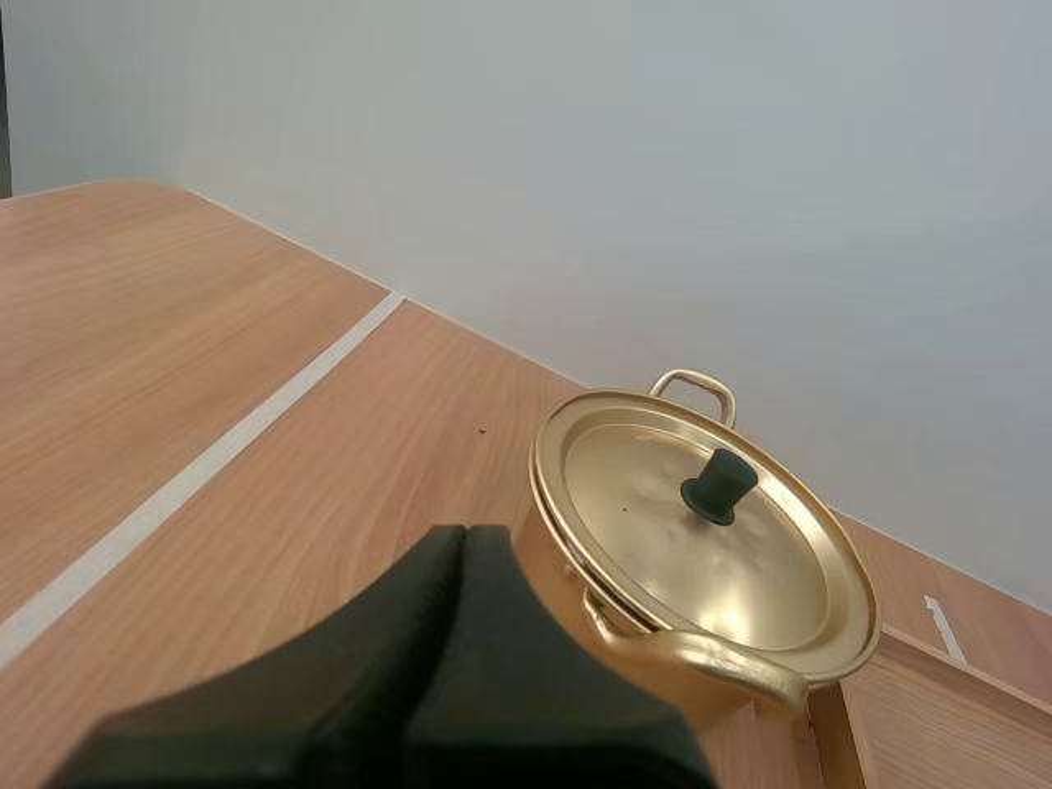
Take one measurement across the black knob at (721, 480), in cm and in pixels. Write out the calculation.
True span ~ 3.0 cm
Edge pixels: (700, 513), (738, 455)
Span in pixels = sqrt((738 - 700)**2 + (513 - 455)**2) = 69 px
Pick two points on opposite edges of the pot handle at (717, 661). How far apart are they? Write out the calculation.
True span ~ 7.7 cm
Edge pixels: (586, 615), (806, 693)
Span in pixels = sqrt((806 - 586)**2 + (693 - 615)**2) = 233 px
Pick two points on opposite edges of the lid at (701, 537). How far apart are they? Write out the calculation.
True span ~ 16.1 cm
Edge pixels: (582, 394), (821, 682)
Span in pixels = sqrt((821 - 582)**2 + (682 - 394)**2) = 374 px
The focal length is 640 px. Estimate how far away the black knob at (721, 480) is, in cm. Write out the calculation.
Depth = focal length * true span / span in pixels = 640 * 3.0 / 69 = 27.8 cm
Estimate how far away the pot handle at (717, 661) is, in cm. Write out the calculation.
Depth = focal length * true span / span in pixels = 640 * 7.7 / 233 = 21.2 cm
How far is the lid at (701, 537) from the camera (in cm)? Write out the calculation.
Depth = focal length * true span / span in pixels = 640 * 16.1 / 374 = 27.6 cm
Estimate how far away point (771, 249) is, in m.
0.423
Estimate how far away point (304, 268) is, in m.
0.465
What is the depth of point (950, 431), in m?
0.459
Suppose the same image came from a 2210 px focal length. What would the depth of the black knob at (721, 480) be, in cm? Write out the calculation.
Depth = focal length * true span / span in pixels = 2210 * 3.0 / 69 = 96.1 cm
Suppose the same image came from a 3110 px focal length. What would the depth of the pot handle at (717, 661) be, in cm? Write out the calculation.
Depth = focal length * true span / span in pixels = 3110 * 7.7 / 233 = 102.8 cm
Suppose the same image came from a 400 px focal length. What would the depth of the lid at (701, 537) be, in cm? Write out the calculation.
Depth = focal length * true span / span in pixels = 400 * 16.1 / 374 = 17.2 cm
